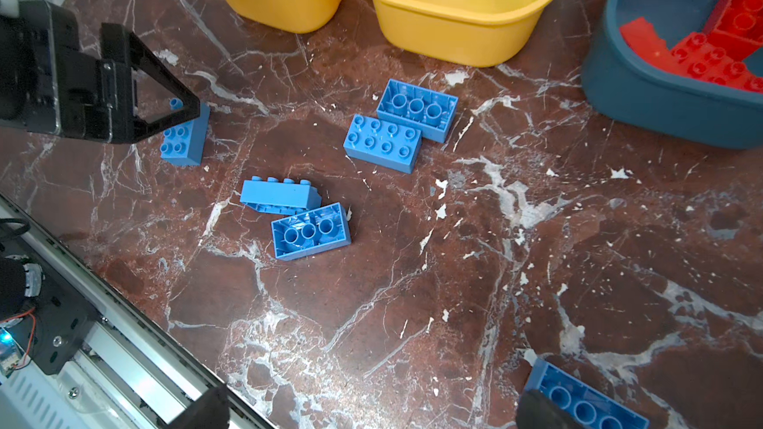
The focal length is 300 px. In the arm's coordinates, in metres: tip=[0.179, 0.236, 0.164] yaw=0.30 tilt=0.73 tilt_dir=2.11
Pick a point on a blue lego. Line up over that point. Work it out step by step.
Blue lego: at (613, 423)
Where the gripper would land: (405, 344)
Offset right in the image ~ 0.136 m
Offset up in the image ~ -0.042 m
Image right, in the arm's axes = (cos(yaw), sin(yaw)) = (cos(0.30), sin(0.30)) = (0.955, 0.296)
Image up, in the arm's axes = (-sin(yaw), cos(yaw)) = (-0.296, 0.955)
Move = offset right * image right + offset up * image up = 0.136 * (0.955, 0.296) + (-0.042) * (-0.296, 0.955) = (0.142, 0.000) m
Goal = tip + move = (0.179, 0.236) + (0.142, 0.000) = (0.321, 0.236) m
Length of the move = sqrt(0.142**2 + 0.000**2) = 0.142 m
Lined up already (within 0.02 m)? 0.142 >= 0.02, so no
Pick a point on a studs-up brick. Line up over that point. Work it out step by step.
Studs-up brick: at (384, 143)
Where the gripper would land: (405, 344)
Offset right in the image ~ -0.010 m
Offset up in the image ~ 0.157 m
Image right, in the arm's axes = (cos(yaw), sin(yaw)) = (cos(0.30), sin(0.30)) = (0.955, 0.296)
Image up, in the arm's axes = (-sin(yaw), cos(yaw)) = (-0.296, 0.955)
Move = offset right * image right + offset up * image up = -0.010 * (0.955, 0.296) + 0.157 * (-0.296, 0.955) = (-0.056, 0.147) m
Goal = tip + move = (0.179, 0.236) + (-0.056, 0.147) = (0.123, 0.383) m
Length of the move = sqrt((-0.056)**2 + 0.147**2) = 0.157 m
Lined up already (within 0.02 m)? 0.157 >= 0.02, so no
